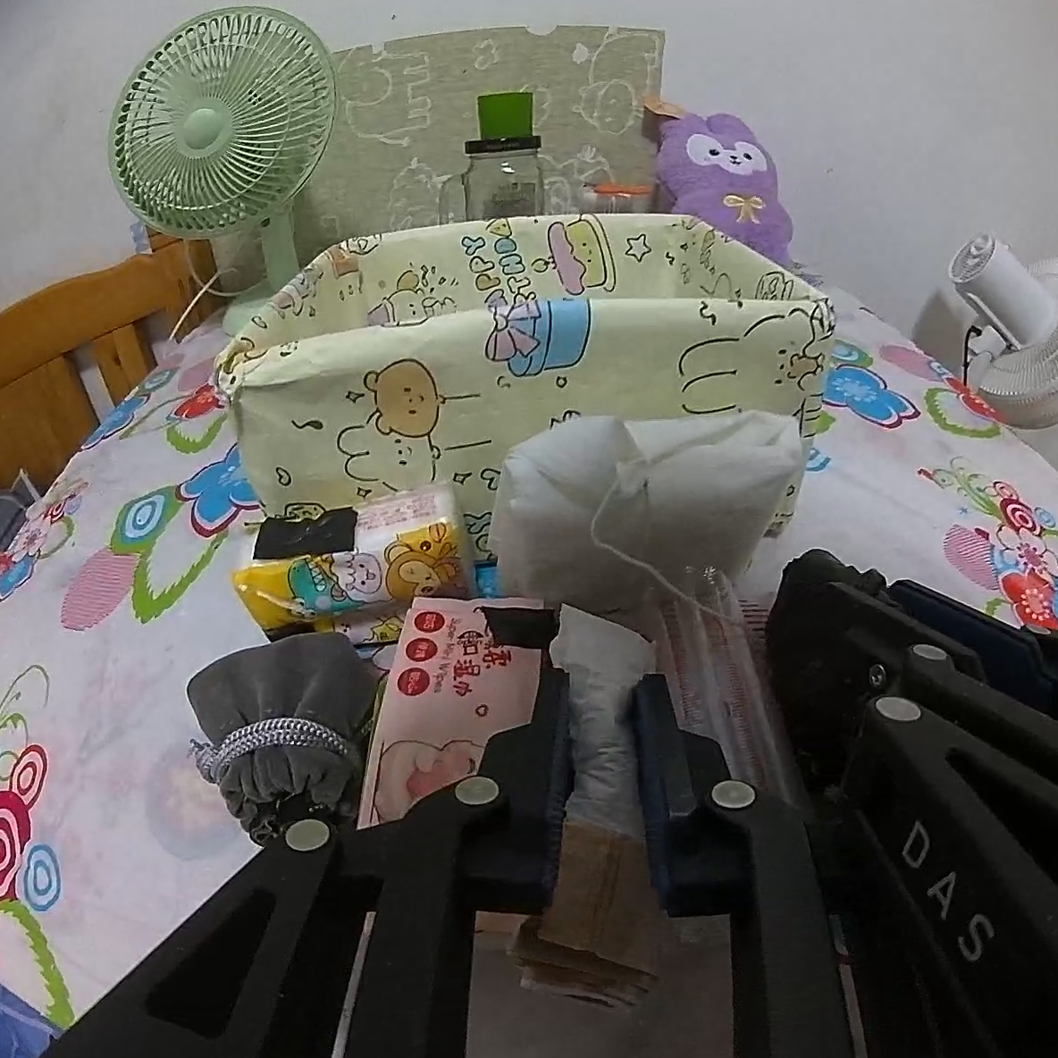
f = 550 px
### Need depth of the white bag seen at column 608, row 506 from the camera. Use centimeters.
It's roughly 13.0 centimeters from the lens.

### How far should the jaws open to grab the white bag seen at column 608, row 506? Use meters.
Just about 0.044 meters.

